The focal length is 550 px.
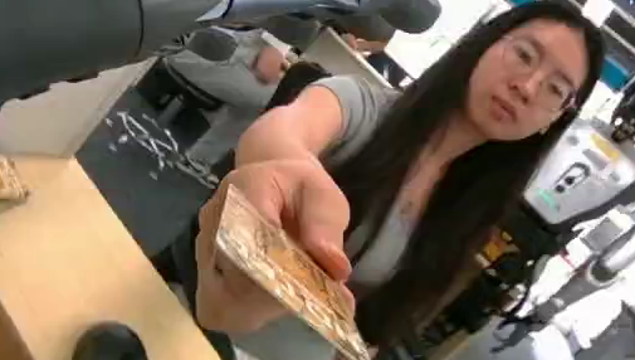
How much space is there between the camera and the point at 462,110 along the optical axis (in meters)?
0.773

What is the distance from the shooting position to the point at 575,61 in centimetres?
71.9

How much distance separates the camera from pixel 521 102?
730 mm

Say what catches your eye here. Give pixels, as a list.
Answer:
- card (291,278)

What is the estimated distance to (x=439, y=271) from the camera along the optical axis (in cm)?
81.6

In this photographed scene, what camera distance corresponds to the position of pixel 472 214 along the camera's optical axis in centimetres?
81.9

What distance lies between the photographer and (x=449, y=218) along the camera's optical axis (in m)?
0.822

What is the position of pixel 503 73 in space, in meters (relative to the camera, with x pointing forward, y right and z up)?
(0.728, 0.246, 0.142)

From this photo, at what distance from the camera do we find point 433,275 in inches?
32.13

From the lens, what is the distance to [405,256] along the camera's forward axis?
0.824m

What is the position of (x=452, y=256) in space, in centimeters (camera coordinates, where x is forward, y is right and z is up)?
(81.6, 19.6, -11.1)
